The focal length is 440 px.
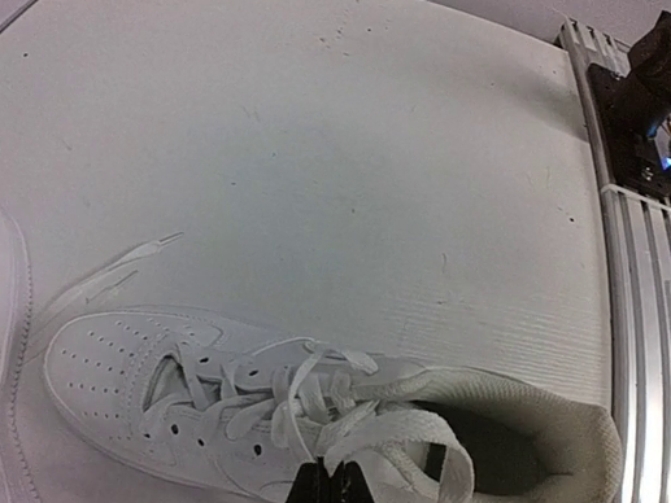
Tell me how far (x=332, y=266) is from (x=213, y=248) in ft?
0.27

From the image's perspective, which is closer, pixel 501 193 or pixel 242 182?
pixel 242 182

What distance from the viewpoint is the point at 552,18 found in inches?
19.58

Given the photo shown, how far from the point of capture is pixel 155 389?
0.574 ft

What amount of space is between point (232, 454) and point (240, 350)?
0.167 feet

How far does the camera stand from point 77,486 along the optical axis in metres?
0.20

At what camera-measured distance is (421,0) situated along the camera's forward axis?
496mm

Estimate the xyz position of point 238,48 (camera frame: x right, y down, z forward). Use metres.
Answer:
(-0.097, -0.203, 0.403)

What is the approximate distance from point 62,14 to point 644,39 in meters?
0.65

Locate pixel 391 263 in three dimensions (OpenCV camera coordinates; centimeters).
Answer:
(3.8, 0.8, 30.2)

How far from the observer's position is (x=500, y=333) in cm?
28.6

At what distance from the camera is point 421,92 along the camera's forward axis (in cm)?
39.8

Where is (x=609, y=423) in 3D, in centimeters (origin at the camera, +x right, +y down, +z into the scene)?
(11.0, 6.9, 14.5)

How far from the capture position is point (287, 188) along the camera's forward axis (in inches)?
12.71

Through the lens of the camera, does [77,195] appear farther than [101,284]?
Yes

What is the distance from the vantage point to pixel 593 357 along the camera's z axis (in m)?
0.28

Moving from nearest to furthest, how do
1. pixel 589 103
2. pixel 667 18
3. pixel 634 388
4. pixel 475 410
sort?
pixel 475 410
pixel 634 388
pixel 667 18
pixel 589 103

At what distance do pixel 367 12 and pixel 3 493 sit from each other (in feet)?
1.79

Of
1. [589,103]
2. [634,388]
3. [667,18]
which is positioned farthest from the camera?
[589,103]

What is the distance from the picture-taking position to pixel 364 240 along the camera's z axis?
309mm

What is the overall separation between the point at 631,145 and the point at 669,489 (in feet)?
1.08

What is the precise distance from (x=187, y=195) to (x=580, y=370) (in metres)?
0.31

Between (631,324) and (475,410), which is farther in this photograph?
(631,324)
